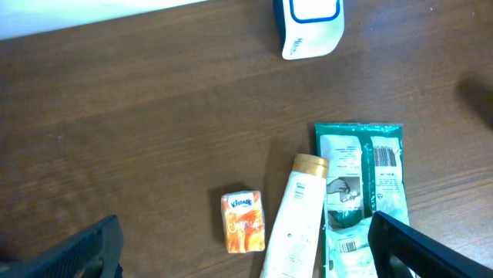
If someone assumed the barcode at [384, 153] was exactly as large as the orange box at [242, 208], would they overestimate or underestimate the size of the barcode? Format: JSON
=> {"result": "overestimate"}
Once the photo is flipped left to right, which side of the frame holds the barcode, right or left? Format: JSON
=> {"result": "left"}
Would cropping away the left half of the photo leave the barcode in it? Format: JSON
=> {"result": "yes"}
